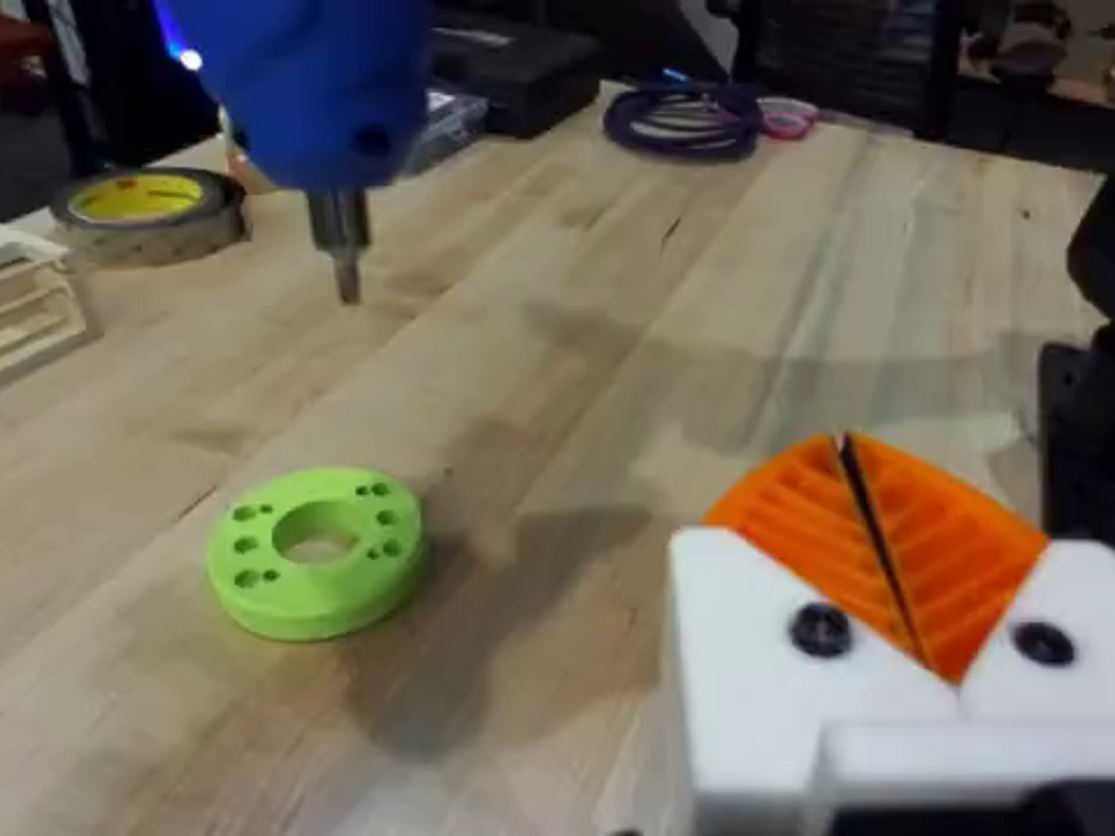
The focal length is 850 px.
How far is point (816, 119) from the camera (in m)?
0.91
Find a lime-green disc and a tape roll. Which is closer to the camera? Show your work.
Lime-green disc: at (335, 514), depth ~ 37.5 cm
Tape roll: at (140, 217), depth ~ 57.6 cm
Depths: 37.5 < 57.6
Answer: lime-green disc
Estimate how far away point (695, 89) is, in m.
0.88
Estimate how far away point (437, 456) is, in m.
0.43
